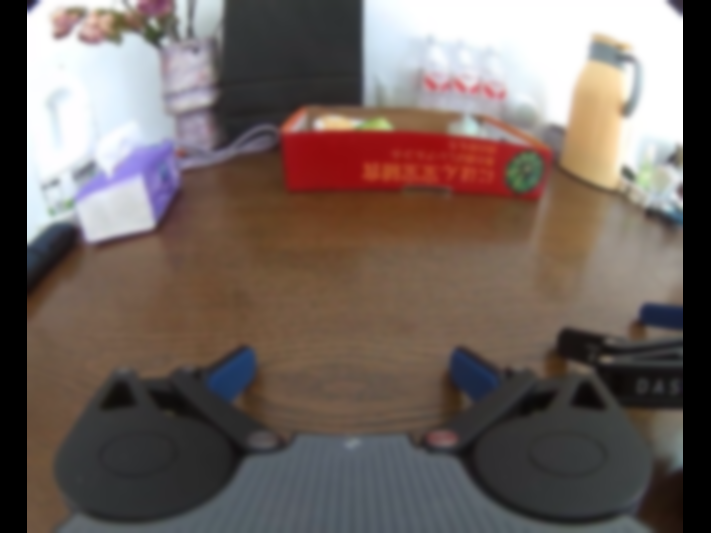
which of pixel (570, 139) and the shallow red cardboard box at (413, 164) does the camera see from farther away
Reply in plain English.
Of pixel (570, 139) and the shallow red cardboard box at (413, 164), the one sitting further away is pixel (570, 139).

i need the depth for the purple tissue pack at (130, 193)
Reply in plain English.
In camera coordinates, the purple tissue pack at (130, 193) has a depth of 9.3 inches.

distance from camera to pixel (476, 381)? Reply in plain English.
Pixel (476, 381) sits 4.3 inches from the camera.

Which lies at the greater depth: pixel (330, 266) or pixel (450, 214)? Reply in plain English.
Checking pixel (330, 266) against pixel (450, 214), the farther from the camera turns out to be pixel (450, 214).

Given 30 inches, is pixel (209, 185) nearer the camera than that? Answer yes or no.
Yes

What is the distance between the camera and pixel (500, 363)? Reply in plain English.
Seen from the camera, pixel (500, 363) lies at a depth of 6.0 inches.

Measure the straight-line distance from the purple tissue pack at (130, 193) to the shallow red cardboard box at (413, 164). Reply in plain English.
The distance of the purple tissue pack at (130, 193) from the shallow red cardboard box at (413, 164) is about 11.7 inches.

